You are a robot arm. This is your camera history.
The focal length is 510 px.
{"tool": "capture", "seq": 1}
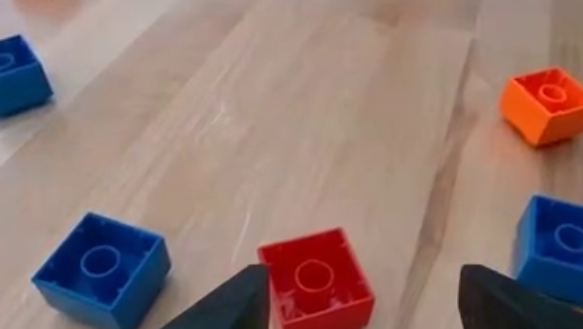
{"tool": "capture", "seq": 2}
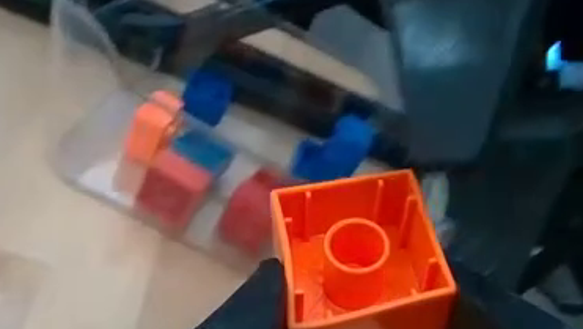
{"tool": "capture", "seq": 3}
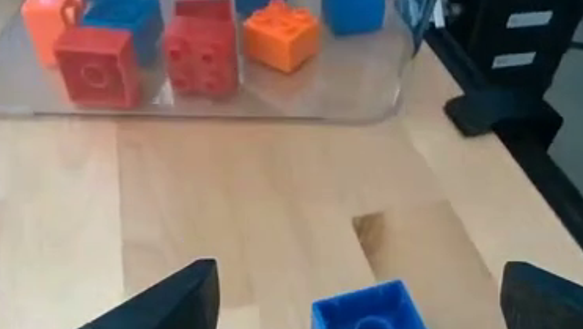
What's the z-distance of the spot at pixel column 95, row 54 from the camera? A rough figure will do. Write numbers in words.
Twenty-three centimetres
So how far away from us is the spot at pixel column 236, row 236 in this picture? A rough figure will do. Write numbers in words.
Twenty-one centimetres
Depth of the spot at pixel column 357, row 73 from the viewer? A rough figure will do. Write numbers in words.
Twenty-four centimetres
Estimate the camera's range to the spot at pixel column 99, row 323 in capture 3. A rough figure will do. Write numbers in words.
Eight centimetres
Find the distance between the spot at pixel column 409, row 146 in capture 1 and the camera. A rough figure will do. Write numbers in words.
Twenty-five centimetres
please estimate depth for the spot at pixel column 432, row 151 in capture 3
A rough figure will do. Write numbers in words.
Twenty-five centimetres
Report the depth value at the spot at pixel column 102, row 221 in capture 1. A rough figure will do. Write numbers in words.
Nineteen centimetres
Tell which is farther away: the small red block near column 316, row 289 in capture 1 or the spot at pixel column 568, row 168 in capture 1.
The spot at pixel column 568, row 168 in capture 1
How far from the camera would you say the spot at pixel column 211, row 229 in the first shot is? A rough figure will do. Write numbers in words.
Twenty-one centimetres
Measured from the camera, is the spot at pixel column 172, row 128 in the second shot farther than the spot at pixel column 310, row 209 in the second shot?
Yes
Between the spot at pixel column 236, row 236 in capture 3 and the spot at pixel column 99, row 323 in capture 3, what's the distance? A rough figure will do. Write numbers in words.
Thirteen centimetres
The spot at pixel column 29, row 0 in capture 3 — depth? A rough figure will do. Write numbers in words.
Twenty-one centimetres
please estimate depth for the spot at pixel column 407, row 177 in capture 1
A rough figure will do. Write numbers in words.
Twenty-four centimetres
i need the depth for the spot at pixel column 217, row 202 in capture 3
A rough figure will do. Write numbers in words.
Twenty-two centimetres
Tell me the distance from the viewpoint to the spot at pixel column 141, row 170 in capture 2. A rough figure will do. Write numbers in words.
Thirty-two centimetres
